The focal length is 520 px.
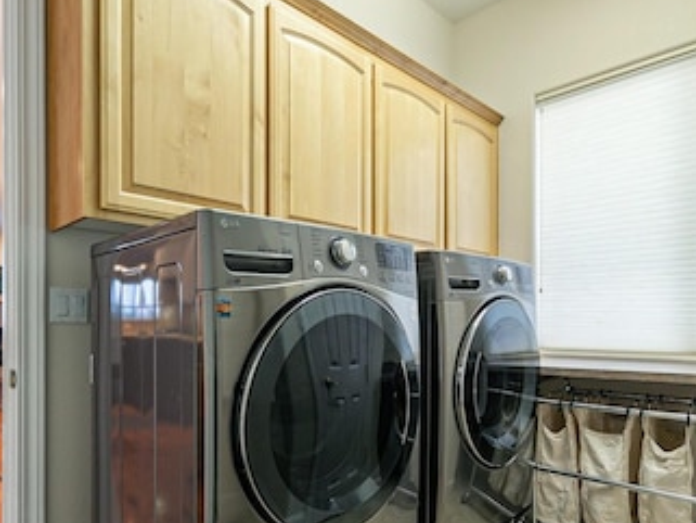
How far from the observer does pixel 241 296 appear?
1.02 meters

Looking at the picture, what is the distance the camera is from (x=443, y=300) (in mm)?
1576

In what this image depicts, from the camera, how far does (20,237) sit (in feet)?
4.87

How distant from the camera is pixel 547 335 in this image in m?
2.76

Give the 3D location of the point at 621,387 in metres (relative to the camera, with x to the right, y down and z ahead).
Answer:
(1.27, 0.61, 2.44)

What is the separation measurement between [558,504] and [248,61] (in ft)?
7.15

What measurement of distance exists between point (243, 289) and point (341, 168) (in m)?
1.09

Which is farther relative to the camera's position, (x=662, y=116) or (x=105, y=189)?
(x=662, y=116)

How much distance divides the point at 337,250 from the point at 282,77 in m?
0.88

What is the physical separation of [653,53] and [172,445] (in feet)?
8.72

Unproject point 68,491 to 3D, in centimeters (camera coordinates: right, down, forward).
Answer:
(-87, 72, 151)

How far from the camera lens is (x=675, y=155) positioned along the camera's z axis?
249cm

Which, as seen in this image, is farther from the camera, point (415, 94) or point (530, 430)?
point (415, 94)

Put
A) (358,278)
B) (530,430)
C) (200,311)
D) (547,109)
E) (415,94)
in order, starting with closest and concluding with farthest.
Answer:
(200,311)
(358,278)
(530,430)
(415,94)
(547,109)

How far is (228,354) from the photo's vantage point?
3.24 ft

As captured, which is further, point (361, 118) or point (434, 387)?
point (361, 118)

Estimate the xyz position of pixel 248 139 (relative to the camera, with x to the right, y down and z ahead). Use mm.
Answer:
(-317, -365, 1682)

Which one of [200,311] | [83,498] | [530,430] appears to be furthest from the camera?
[530,430]

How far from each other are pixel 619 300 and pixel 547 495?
99 centimetres

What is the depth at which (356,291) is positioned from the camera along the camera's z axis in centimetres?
124

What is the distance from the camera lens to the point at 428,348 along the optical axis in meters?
1.58

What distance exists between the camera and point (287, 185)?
180 cm

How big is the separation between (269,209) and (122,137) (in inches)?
19.6
